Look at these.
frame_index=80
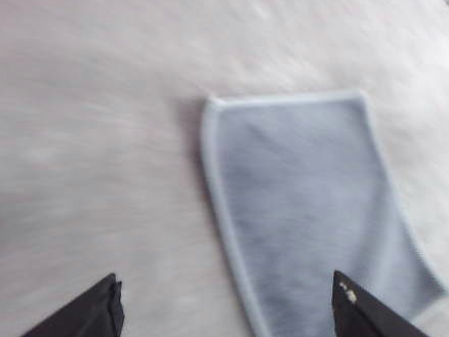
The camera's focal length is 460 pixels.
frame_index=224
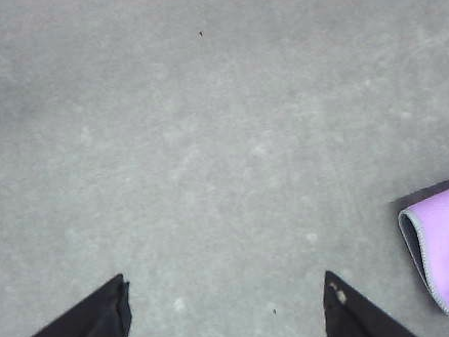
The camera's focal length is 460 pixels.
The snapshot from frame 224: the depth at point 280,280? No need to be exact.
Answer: about 39cm
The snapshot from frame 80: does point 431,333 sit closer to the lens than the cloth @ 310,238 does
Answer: no
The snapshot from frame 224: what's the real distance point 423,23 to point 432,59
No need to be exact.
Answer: about 3cm
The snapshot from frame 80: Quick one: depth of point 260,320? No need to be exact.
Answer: about 30cm
